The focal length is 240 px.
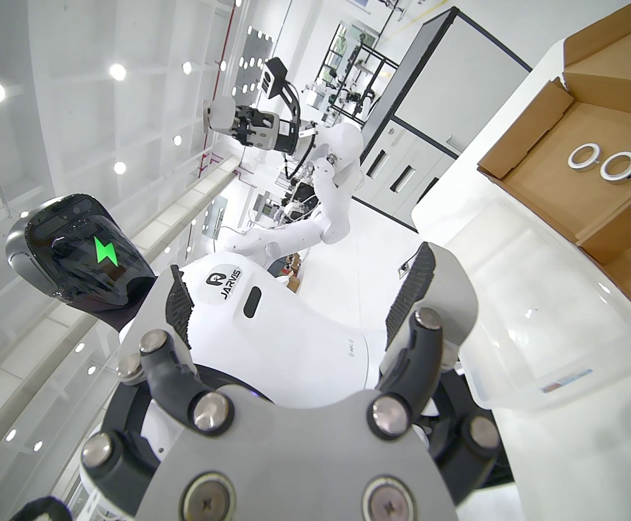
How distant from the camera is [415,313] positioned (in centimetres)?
7.5

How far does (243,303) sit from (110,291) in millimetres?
255

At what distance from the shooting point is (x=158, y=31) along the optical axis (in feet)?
11.615

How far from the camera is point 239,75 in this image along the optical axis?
518.7 cm

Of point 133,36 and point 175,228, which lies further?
point 175,228

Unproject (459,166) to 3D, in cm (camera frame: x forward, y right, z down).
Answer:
(71.4, 49.1, -27.2)

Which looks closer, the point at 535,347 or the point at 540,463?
the point at 540,463

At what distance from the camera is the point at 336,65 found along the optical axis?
4.362 metres

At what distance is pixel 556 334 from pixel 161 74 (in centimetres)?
560.4

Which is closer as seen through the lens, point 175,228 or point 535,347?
point 535,347

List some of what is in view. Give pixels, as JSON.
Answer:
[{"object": "rings", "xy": [596, 149]}]

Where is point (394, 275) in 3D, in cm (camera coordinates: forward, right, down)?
(279.0, 107.8, 26.9)

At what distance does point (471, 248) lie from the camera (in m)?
0.532

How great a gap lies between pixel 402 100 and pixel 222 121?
740 millimetres

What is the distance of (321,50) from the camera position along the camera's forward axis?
436.8 centimetres

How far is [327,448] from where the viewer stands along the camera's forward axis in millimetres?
50

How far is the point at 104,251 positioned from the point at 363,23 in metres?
5.692

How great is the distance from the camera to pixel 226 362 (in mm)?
355
